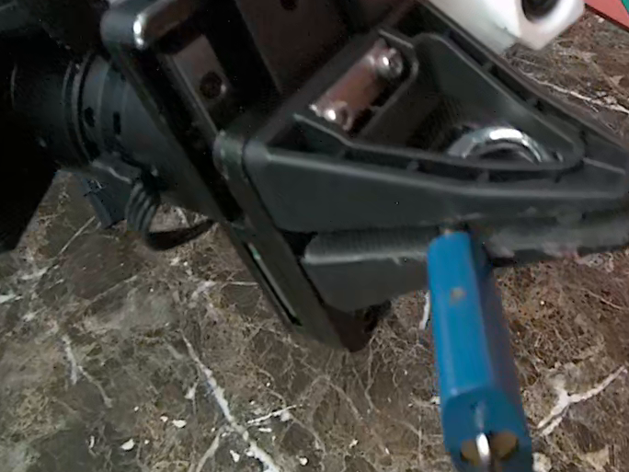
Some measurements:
### depth of point column 3, row 294
I need it in centimetres. Number only.
60.2

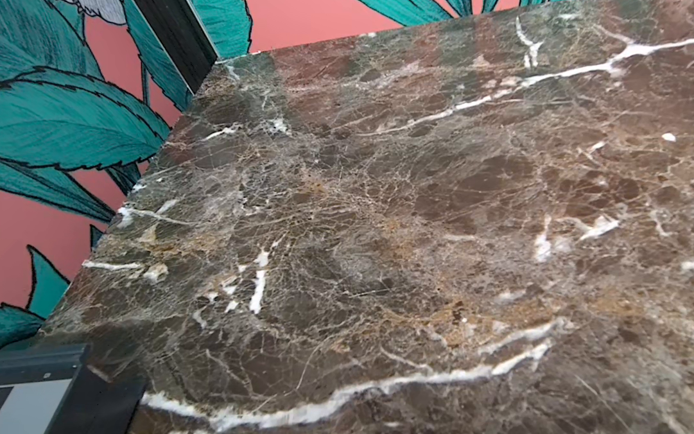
### depth of point column 354, row 172
I need it in centimetres. Number only.
27.9

